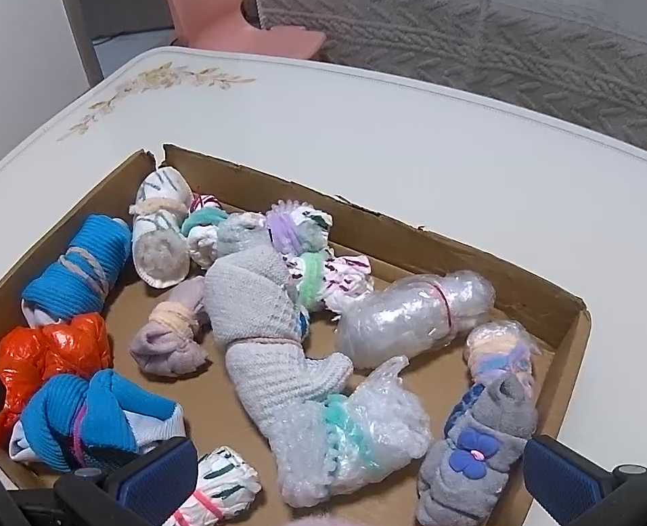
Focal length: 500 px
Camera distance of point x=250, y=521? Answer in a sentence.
The distance from the camera to point x=250, y=521 is 19.5cm.
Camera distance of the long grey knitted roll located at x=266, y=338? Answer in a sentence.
The distance from the camera to the long grey knitted roll located at x=266, y=338 is 21.9cm.
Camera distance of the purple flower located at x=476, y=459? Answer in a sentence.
The distance from the camera to the purple flower located at x=476, y=459 is 17.1cm.
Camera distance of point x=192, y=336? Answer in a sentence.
The distance from the camera to point x=192, y=336 is 24.8cm.
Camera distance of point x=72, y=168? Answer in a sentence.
The distance from the camera to point x=72, y=168 is 39.5cm.
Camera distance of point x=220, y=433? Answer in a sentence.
The distance from the camera to point x=220, y=433 is 22.6cm.
